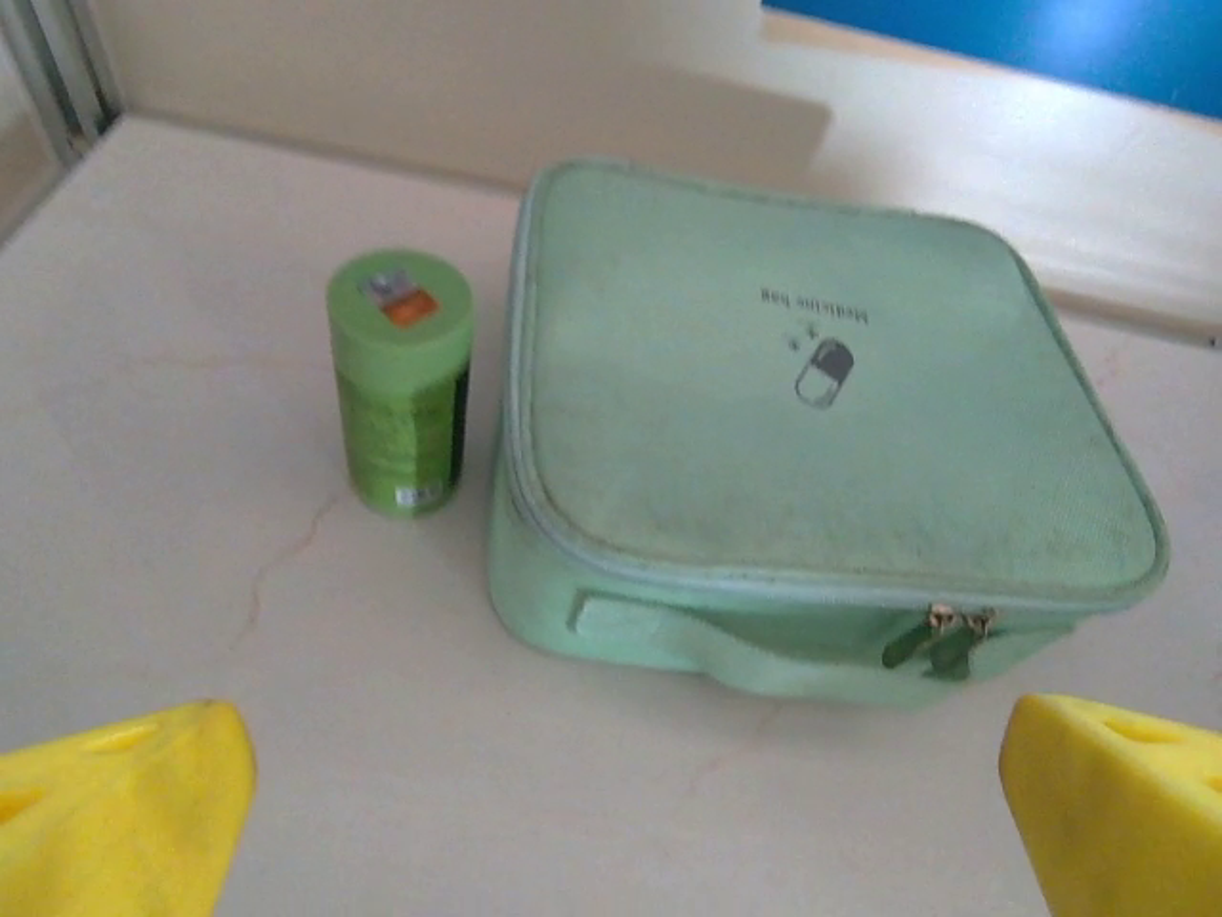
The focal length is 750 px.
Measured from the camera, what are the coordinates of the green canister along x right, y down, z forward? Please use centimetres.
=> (-7.0, -4.7, 25.1)
